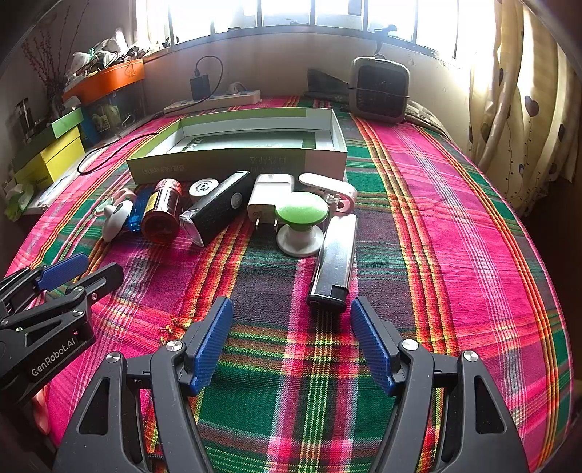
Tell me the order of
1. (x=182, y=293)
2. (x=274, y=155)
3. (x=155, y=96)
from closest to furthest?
(x=182, y=293) < (x=274, y=155) < (x=155, y=96)

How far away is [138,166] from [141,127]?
40.2 cm

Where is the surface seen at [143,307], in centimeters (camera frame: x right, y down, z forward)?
(-9.7, 4.2, 12.0)

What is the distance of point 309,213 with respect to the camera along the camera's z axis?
13.5 centimetres

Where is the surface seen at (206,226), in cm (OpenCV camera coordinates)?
(-5.9, -1.2, 15.0)

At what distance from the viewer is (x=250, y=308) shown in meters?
0.124

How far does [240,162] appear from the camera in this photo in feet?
0.645

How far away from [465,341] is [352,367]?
0.080 meters

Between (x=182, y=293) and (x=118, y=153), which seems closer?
(x=182, y=293)

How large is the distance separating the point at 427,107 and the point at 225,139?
1.882 feet

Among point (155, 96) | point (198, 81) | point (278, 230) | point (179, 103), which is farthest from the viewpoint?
point (155, 96)

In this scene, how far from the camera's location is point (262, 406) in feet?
0.285

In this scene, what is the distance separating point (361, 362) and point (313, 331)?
0.032 metres

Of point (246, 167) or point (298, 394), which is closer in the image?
point (298, 394)

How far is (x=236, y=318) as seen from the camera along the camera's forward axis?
0.392 ft

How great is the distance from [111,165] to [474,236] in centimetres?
52.3

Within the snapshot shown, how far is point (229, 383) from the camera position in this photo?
0.309 feet

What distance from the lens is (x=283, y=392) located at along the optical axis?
9.2 cm

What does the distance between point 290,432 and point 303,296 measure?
0.078m

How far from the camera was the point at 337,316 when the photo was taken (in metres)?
0.121

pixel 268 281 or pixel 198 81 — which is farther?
pixel 198 81

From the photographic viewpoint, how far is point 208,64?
0.452 m

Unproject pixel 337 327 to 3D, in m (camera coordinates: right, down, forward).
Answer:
(0.026, 0.046, 0.116)
